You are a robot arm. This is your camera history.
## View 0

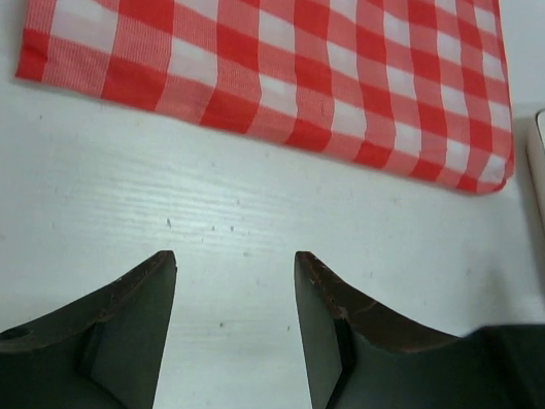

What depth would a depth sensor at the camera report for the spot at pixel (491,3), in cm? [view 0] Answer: around 46.7 cm
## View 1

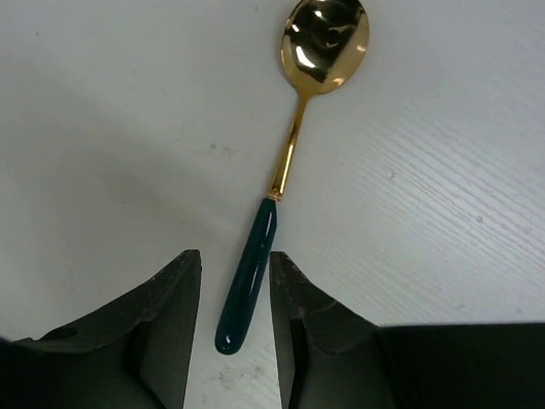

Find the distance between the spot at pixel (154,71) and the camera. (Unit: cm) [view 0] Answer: around 23.9 cm
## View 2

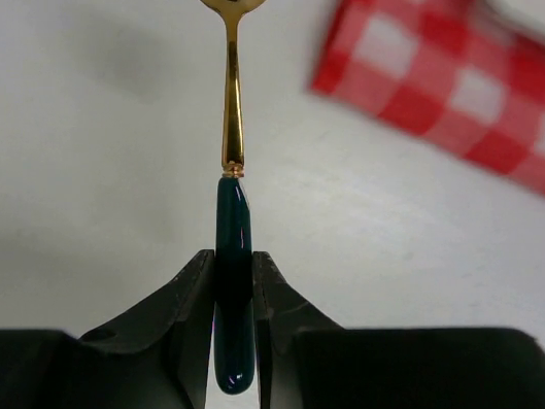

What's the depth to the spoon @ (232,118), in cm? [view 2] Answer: around 14.0 cm
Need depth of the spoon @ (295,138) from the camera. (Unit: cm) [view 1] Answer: around 20.4 cm
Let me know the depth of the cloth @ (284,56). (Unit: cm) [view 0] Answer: around 30.1 cm
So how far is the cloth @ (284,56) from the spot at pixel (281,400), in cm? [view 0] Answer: around 24.5 cm
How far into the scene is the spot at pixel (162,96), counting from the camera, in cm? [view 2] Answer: around 22.7 cm
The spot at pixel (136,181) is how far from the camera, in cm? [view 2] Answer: around 22.3 cm
